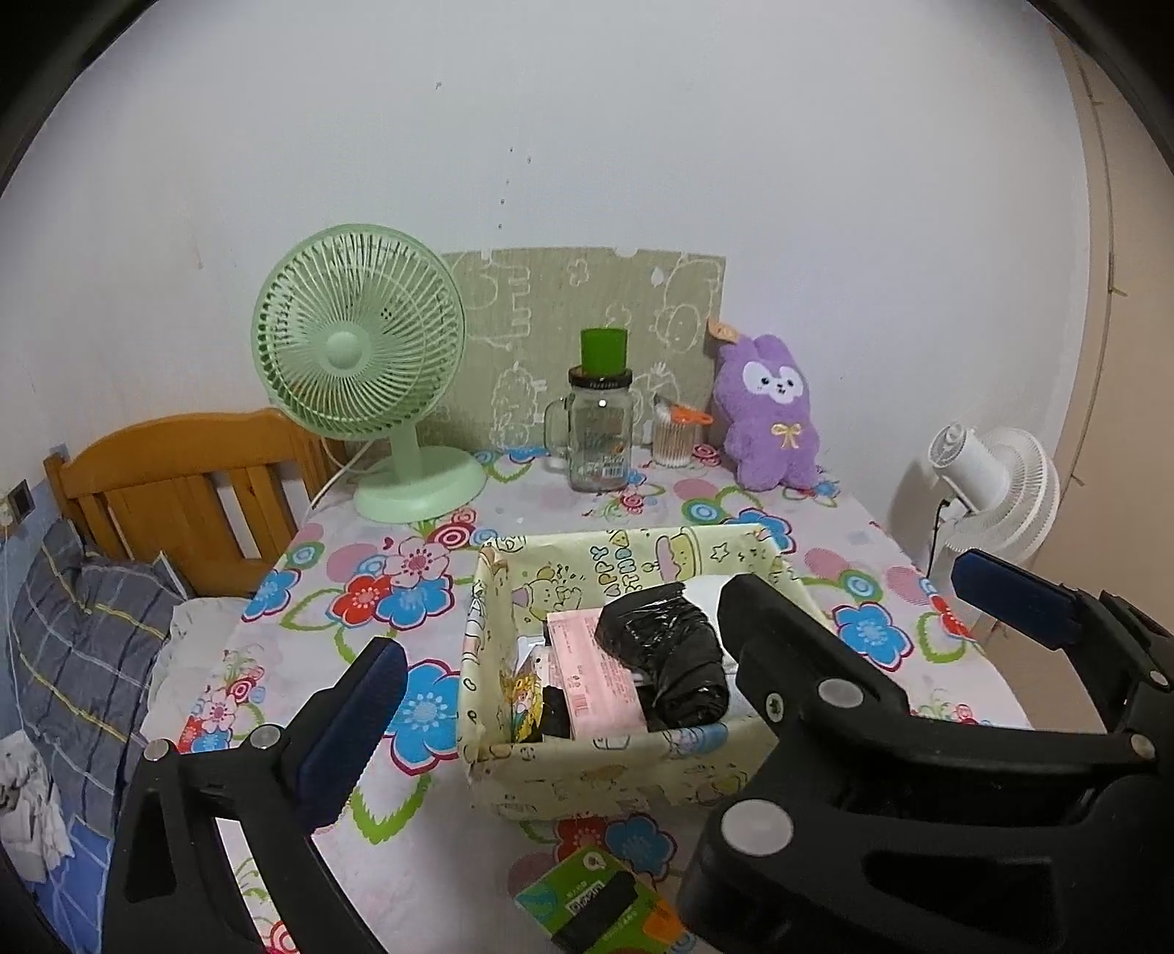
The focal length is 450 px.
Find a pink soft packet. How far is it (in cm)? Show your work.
Pixel: (596, 684)
Endpoints: (562, 681), (623, 666)
Span in pixels = sqrt((623 - 562)**2 + (681 - 666)**2) = 63 px
Real span ~ 3.5 cm
Distance = focal length * real span / span in pixels = 450 * 3.5 / 63 = 25.0 cm
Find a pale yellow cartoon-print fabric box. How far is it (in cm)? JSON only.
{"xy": [527, 577], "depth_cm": 29.7}
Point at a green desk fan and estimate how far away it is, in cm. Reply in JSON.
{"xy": [360, 316], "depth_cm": 32.1}
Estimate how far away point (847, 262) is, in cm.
52.9
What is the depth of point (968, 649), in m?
0.299
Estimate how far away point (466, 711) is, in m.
0.178
